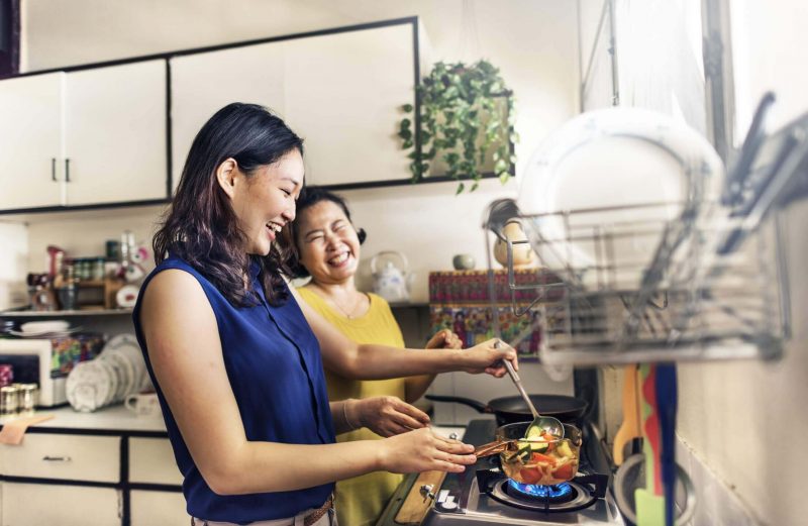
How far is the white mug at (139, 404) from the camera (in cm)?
219.5
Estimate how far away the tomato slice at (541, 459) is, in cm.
91.8
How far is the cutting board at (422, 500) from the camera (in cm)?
111.8
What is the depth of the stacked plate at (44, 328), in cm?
244.7
